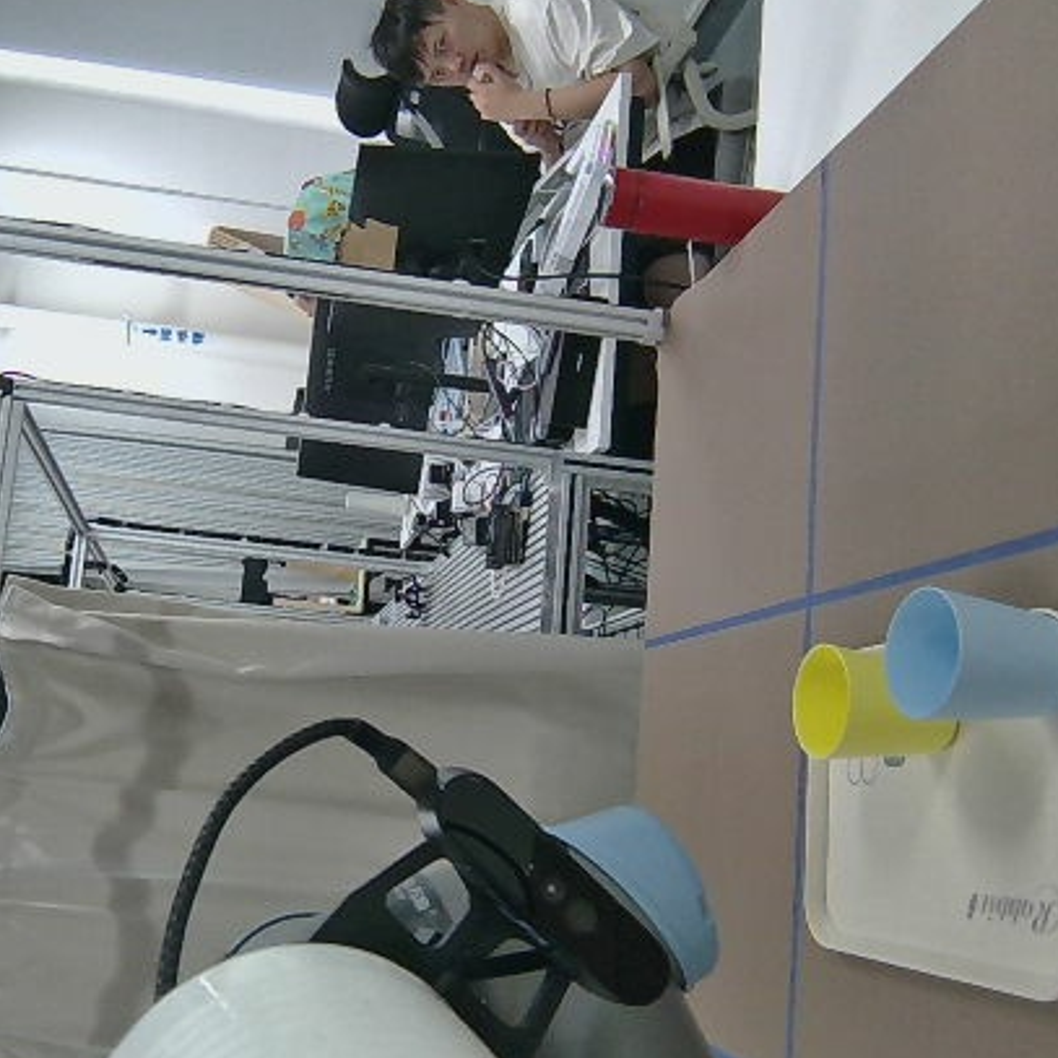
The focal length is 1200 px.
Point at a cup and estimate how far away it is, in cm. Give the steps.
Position in the image: (846, 713)
Edges: (876, 648), (876, 755)
Size in pixels = 755 - 648 = 107 px
Actual size ≈ 6.9 cm
Depth = focal length × actual size / size in pixels = 1200 × 6.9 / 107 = 77.4 cm
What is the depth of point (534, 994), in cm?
39.3
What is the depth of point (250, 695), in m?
1.919
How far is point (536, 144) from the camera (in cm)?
255.8
